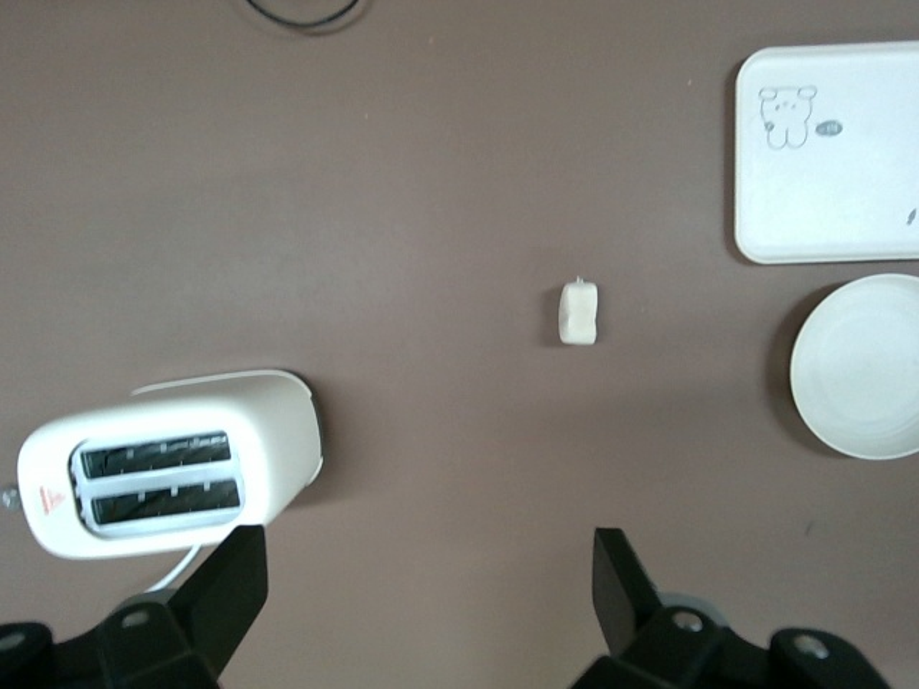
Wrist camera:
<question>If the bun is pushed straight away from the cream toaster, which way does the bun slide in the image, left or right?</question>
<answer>Right</answer>
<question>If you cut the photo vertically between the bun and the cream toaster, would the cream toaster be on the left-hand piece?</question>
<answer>Yes</answer>
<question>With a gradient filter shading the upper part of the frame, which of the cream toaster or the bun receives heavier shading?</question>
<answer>The bun</answer>
